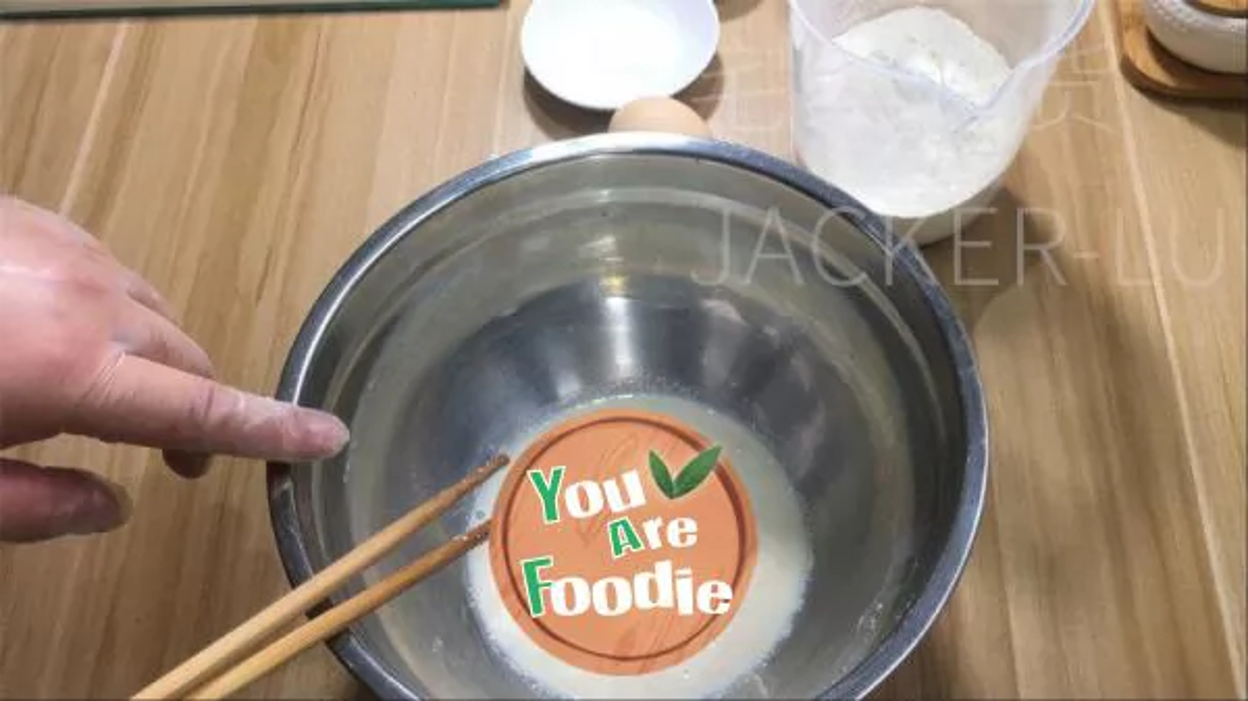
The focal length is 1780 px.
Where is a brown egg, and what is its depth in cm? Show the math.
Location: (660, 117)
Endpoints: (616, 113), (710, 127)
Size in pixels = √((710 - 616)² + (127 - 113)²) = 95 px
Real size ≈ 5.1 cm
Depth = focal length × real size / size in pixels = 1780 × 5.1 / 95 = 95.6 cm
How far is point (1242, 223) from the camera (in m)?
0.969
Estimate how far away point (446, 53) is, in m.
1.094
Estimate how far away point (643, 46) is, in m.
1.069
